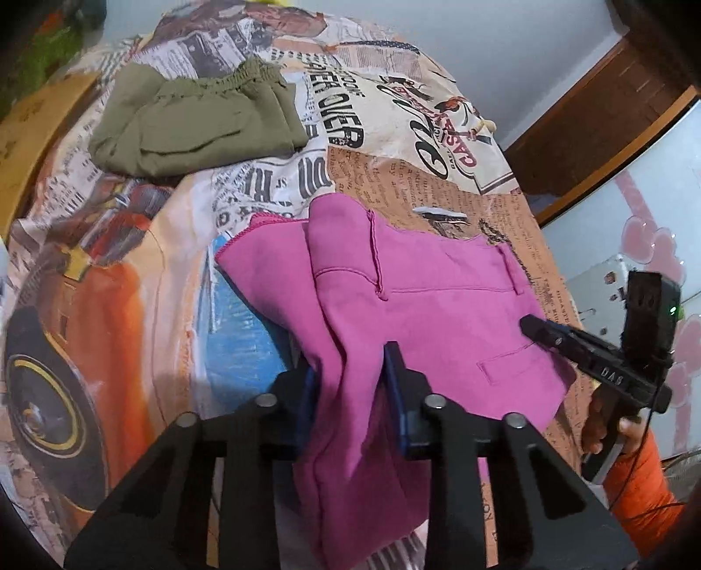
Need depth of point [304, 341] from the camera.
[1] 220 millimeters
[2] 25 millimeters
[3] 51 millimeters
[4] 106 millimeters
4
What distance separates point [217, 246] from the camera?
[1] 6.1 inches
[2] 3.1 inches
1
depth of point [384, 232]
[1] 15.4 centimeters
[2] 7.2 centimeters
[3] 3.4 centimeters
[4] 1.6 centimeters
1
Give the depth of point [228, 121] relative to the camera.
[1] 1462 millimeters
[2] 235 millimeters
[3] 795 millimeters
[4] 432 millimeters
2
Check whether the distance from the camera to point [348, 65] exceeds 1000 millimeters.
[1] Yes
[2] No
2
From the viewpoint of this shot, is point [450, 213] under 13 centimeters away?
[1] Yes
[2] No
2
